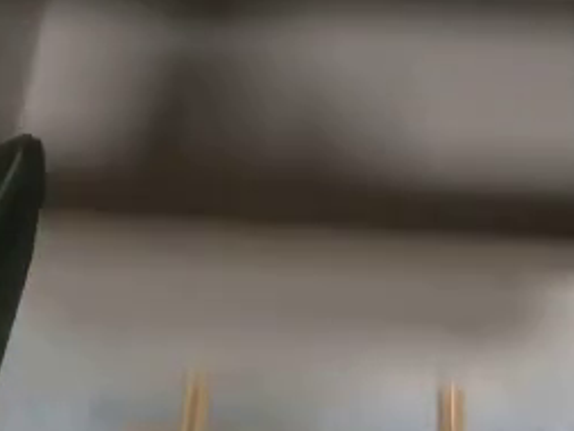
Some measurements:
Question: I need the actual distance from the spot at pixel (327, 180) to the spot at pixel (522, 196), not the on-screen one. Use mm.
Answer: That's roughly 101 mm.

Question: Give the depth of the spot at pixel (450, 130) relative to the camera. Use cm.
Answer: Roughly 40.0 cm.

